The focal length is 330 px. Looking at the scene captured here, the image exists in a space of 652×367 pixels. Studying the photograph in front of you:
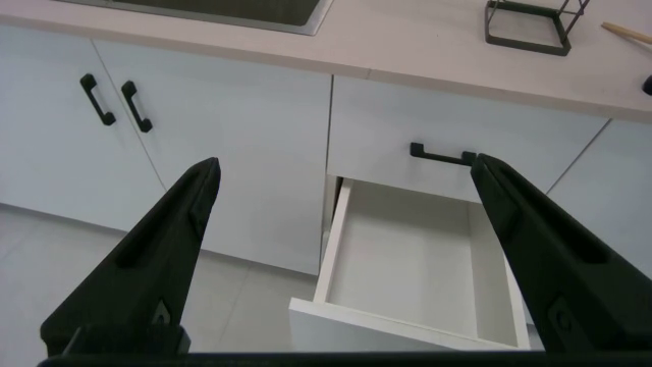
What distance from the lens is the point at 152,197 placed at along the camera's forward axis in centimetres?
83.9

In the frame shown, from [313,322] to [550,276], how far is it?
16.80 inches

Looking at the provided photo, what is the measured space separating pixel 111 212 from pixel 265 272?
1.572ft

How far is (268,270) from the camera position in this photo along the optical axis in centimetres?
105.7

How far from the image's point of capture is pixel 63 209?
40.00 inches

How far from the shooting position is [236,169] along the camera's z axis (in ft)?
2.254

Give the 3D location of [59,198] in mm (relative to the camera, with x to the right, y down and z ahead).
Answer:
(-776, 33, 965)

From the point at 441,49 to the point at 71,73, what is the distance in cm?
63.9

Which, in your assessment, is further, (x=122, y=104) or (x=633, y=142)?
(x=122, y=104)

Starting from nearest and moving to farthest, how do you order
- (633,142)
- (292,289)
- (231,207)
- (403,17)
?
1. (633,142)
2. (403,17)
3. (231,207)
4. (292,289)

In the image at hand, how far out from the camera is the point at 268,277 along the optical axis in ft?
3.416

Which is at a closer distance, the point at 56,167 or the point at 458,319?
the point at 458,319

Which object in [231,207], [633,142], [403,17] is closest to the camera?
[633,142]

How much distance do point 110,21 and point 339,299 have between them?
0.616 metres

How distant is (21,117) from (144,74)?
0.401m

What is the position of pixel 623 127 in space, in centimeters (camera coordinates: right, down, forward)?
(40.1, -7.9, 44.4)

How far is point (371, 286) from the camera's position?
680mm

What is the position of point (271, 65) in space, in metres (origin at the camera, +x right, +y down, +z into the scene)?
(-0.079, -0.178, 0.490)

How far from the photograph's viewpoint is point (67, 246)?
111.6 cm

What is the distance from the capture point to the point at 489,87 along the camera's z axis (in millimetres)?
429

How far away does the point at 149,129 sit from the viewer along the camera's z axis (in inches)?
25.31

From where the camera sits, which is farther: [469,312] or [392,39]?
[469,312]

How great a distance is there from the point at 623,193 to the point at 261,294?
2.901 ft
